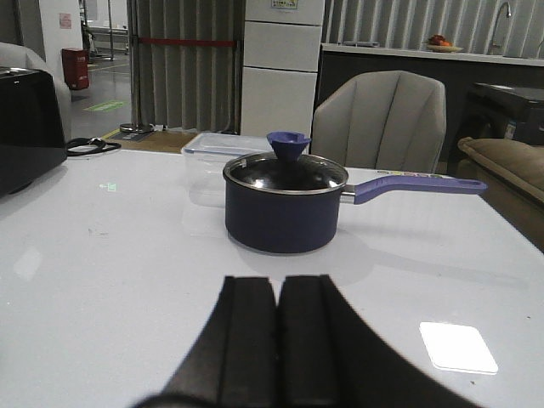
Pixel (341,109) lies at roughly 5.1 feet from the camera.
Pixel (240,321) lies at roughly 0.3 feet from the camera.
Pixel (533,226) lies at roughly 4.1 feet from the camera.
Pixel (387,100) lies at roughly 5.0 feet from the camera.
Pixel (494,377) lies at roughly 1.2 feet from the camera.
